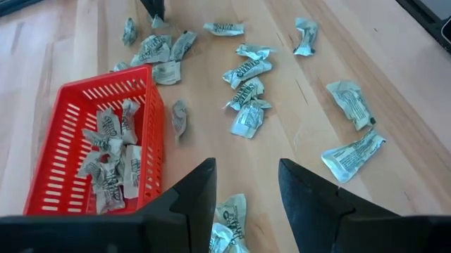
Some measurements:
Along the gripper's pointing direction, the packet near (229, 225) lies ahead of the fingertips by 63 mm.
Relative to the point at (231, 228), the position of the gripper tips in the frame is higher.
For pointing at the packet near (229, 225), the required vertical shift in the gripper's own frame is down.
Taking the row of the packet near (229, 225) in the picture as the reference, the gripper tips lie above it.
